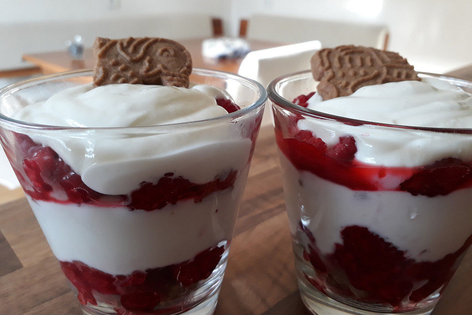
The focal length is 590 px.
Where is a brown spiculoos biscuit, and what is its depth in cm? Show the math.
Location: (357, 70)
Opposite edges: (312, 72), (412, 66)
Span in the image = √((412 - 312)² + (72 - 66)²) = 100 px
Real span ≈ 4.0 cm
Distance = focal length × real span / span in the image = 590 × 4.0 / 100 = 23.6 cm
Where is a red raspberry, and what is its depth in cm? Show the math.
Location: (140, 301)
Opposite edges: (121, 301), (160, 300)
Span in the image = √((160 - 121)² + (301 - 300)²) = 39 px
Real span ≈ 1.3 cm
Distance = focal length × real span / span in the image = 590 × 1.3 / 39 = 19.7 cm
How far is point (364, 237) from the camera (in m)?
0.196
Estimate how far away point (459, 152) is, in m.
0.181
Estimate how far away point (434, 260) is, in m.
0.201
